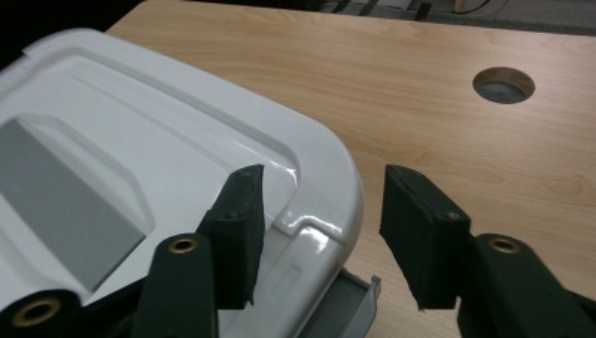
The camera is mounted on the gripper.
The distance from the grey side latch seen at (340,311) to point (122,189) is 11.2 centimeters.
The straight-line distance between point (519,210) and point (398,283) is 10.2 centimeters.
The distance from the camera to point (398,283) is 21.4 centimeters.
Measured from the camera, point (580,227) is 21.4 centimeters away.
